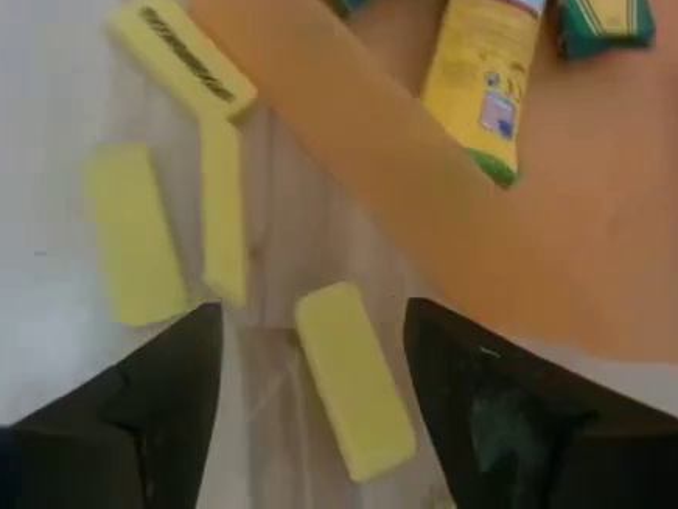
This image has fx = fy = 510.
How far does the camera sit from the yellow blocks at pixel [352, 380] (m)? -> About 0.151 metres
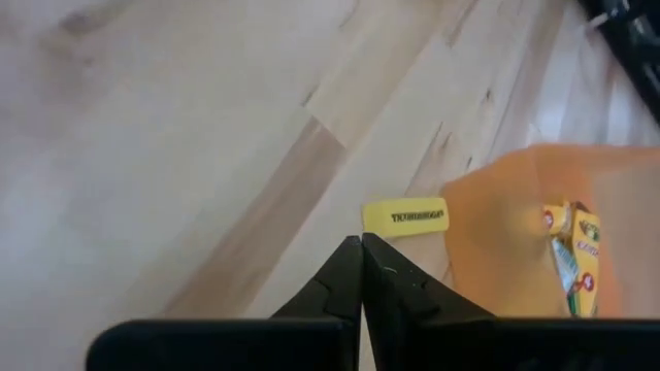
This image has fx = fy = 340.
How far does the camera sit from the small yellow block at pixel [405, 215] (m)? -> About 0.208 metres
